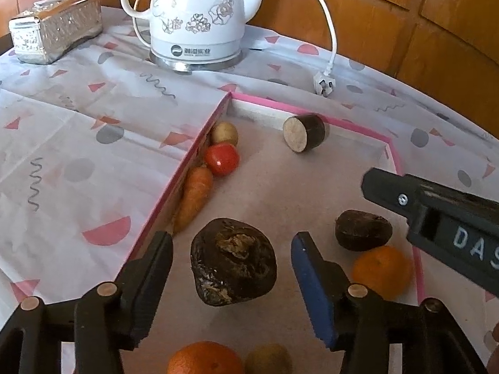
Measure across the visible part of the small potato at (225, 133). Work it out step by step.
True size ~ 2.4 cm
Endpoints: (210, 132), (237, 134)
Size in the image = sqrt((237 - 210)**2 + (134 - 132)**2) = 27 px
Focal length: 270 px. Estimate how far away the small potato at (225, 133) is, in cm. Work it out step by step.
Depth = focal length * true size / size in the image = 270 * 2.4 / 27 = 24.0 cm
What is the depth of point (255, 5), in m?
0.355
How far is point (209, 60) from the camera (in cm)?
37.1
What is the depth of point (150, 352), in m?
0.123
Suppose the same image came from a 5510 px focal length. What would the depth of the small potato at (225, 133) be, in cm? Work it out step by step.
Depth = focal length * true size / size in the image = 5510 * 2.4 / 27 = 489.8 cm
